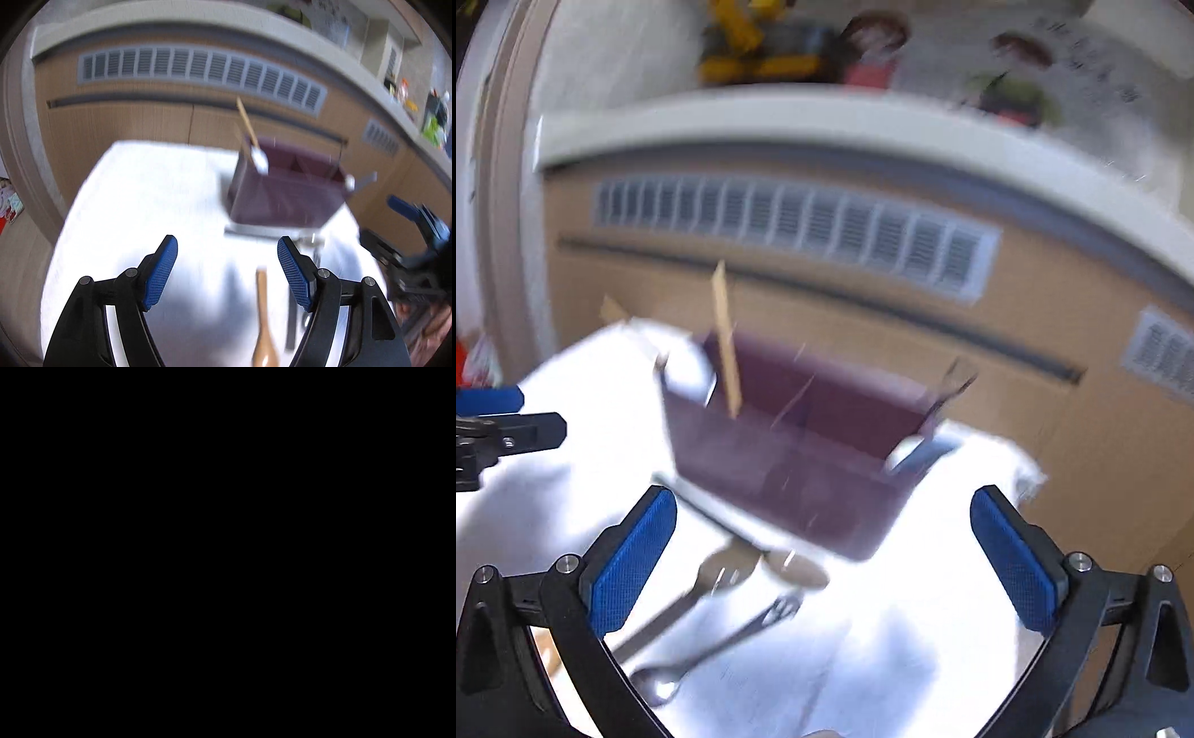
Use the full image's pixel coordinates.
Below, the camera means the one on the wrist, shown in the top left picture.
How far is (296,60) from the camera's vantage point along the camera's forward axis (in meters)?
0.27

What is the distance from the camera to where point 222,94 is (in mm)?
320

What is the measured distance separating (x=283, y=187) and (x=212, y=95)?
247 millimetres

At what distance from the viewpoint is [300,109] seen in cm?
34.9

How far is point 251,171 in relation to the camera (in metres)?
0.19

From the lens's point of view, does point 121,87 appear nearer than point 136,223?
No

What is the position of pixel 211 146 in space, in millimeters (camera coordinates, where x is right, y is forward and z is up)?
(-35, 404, 105)

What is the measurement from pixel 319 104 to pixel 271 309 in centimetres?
42.6

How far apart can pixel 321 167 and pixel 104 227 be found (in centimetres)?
35.5

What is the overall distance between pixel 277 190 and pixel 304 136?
280 mm

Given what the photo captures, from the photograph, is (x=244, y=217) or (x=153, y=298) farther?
(x=244, y=217)

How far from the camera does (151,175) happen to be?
0.28m

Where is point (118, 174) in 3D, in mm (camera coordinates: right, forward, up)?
(-191, 263, 28)

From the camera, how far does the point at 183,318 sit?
14.0 cm

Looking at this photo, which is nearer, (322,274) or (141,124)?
(322,274)

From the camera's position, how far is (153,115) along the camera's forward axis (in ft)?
1.10

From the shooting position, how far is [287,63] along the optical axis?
0.28 m
